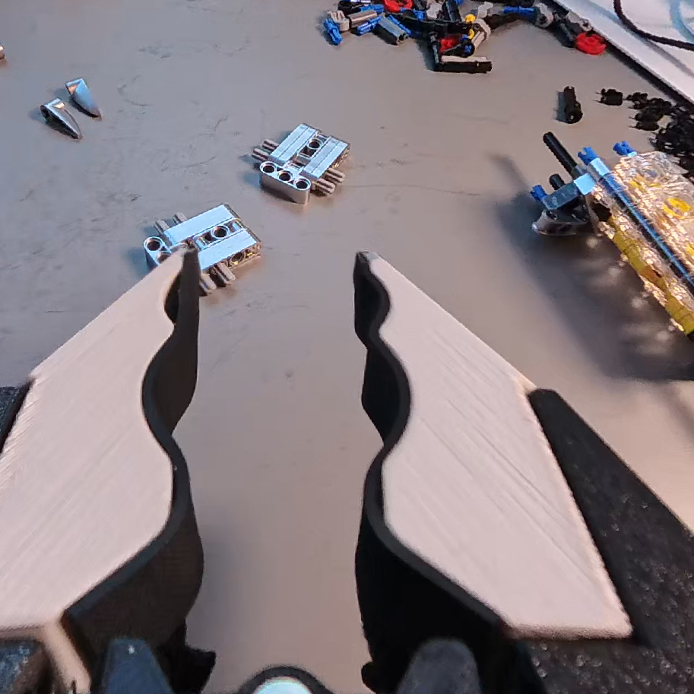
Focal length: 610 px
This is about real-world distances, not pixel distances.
The distance separating the spot at pixel x=326, y=2 and the spot at pixel x=671, y=457 is roughly 28 cm.
The distance from the camera to the spot at pixel x=671, y=457 minus the distance to the spot at pixel x=131, y=628 comes out to 15 cm.
The image puts the spot at pixel x=350, y=4 at a depth of 33 cm.
As for the spot at pixel x=556, y=499 and the spot at pixel x=575, y=315, the farther away is the spot at pixel x=575, y=315.
Between the spot at pixel x=4, y=514 and the spot at pixel x=326, y=2, the nearer to the camera turns out to be the spot at pixel x=4, y=514.
The direct distance between the spot at pixel x=556, y=499 and the spot at pixel x=131, y=628 works out to 5 cm.
